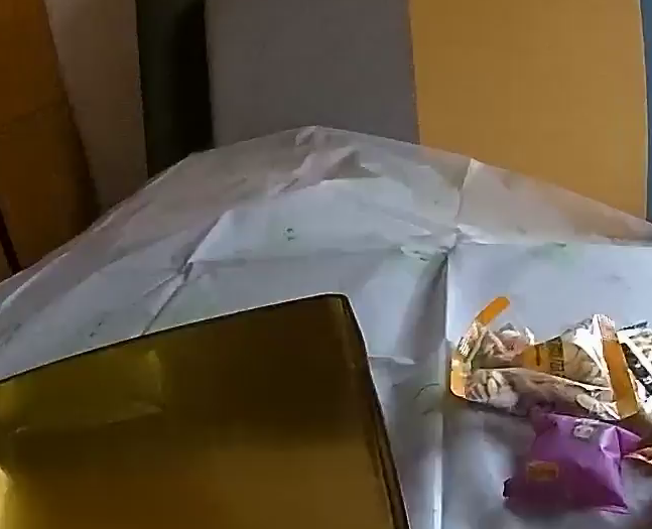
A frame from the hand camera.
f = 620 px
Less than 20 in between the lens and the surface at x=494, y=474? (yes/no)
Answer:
yes
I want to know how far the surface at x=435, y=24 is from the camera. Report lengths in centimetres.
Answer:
91.8
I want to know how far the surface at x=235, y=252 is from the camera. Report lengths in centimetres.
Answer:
55.8
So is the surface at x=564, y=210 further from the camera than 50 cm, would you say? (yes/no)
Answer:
yes
